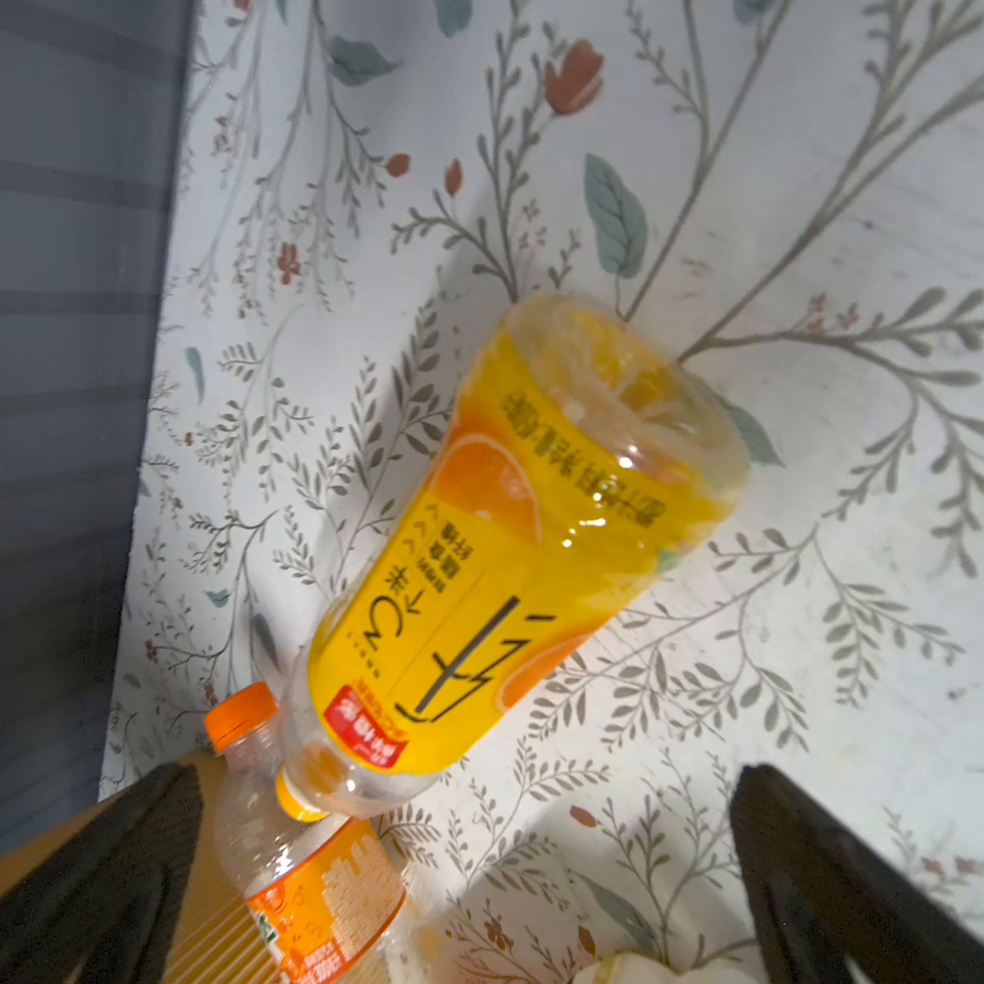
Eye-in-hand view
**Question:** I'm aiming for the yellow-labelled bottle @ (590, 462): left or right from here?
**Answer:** right

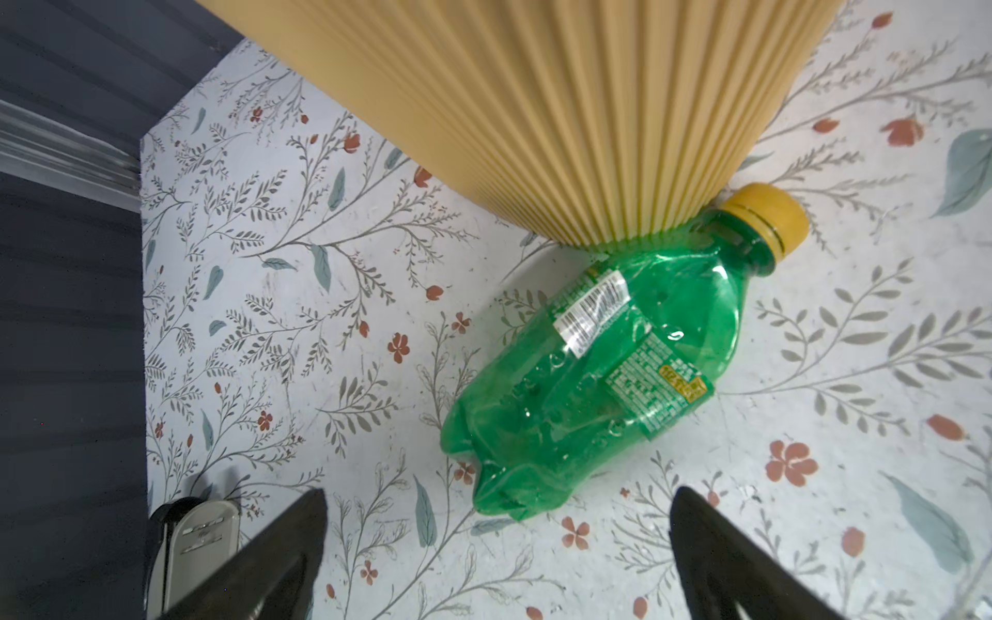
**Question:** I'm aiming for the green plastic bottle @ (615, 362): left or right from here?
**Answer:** right

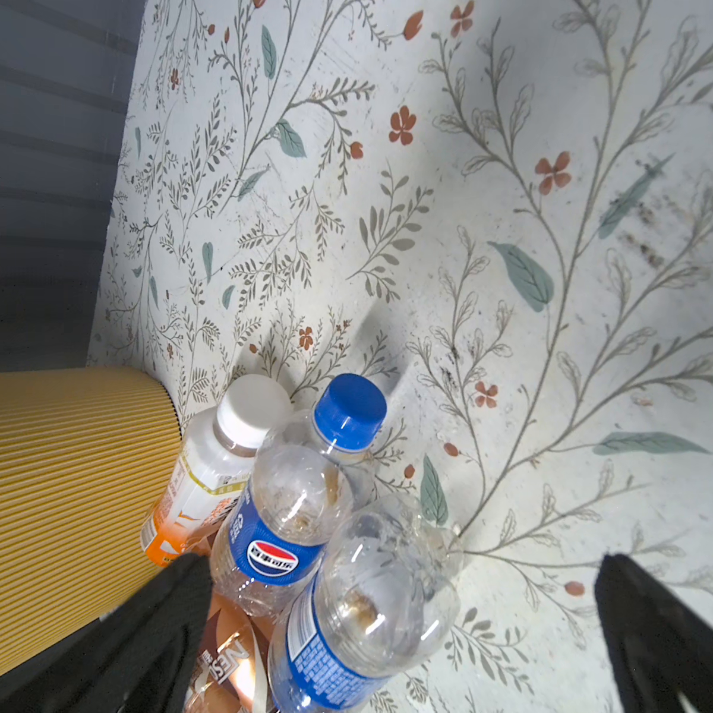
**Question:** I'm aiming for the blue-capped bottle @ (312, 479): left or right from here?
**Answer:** left

